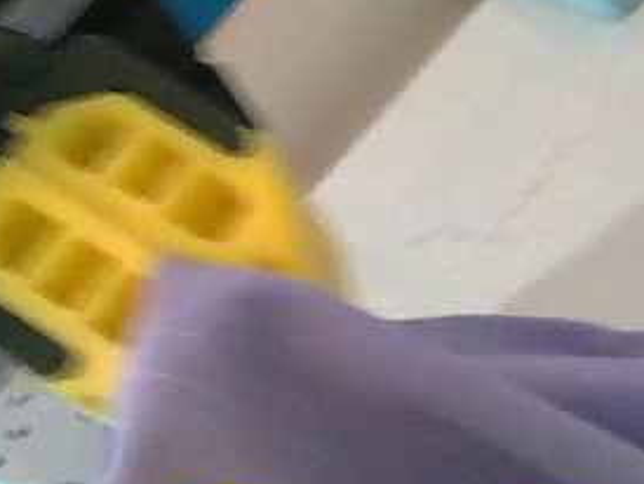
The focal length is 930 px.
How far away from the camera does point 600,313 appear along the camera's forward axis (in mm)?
496

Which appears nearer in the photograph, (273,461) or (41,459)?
(273,461)

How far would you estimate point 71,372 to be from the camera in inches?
5.48

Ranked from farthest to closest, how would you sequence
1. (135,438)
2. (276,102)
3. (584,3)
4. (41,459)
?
1. (276,102)
2. (584,3)
3. (41,459)
4. (135,438)

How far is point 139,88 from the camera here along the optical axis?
0.506 feet

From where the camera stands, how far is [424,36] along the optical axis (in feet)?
2.648

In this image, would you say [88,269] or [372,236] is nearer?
[88,269]

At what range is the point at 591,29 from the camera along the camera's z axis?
24.53 inches

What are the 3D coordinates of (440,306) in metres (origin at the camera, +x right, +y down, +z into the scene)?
(0.076, 0.041, 0.589)

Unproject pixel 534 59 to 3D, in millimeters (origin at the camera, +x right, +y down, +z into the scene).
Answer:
(152, -130, 648)

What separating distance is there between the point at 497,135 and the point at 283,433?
1.757 feet

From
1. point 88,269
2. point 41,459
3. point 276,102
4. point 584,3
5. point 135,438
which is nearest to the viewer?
point 135,438

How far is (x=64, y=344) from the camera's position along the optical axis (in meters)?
0.140

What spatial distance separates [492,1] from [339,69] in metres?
0.145

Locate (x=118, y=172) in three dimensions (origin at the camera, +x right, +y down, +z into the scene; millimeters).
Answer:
(-32, -11, 150)

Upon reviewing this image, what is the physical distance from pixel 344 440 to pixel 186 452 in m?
0.021

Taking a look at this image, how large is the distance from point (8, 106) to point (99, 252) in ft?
0.103

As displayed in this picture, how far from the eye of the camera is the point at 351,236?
0.694 m

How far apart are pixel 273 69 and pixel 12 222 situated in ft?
2.097

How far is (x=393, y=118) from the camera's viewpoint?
2.416 feet

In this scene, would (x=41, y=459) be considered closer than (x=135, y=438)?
No

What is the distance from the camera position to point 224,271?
13.2 cm

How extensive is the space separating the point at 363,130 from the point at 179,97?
68.2 centimetres
